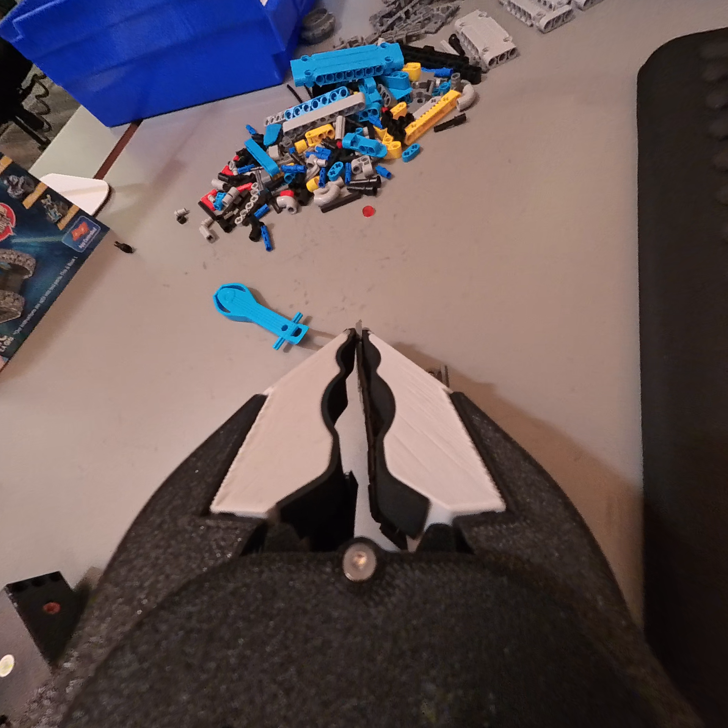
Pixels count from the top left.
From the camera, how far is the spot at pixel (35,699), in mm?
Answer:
127 mm
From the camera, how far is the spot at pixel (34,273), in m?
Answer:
0.271 m
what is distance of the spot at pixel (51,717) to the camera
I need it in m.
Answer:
0.039 m
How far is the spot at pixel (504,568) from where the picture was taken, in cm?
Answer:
5.1 cm
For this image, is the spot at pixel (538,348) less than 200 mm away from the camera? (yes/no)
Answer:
yes
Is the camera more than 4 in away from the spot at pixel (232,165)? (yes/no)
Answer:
yes
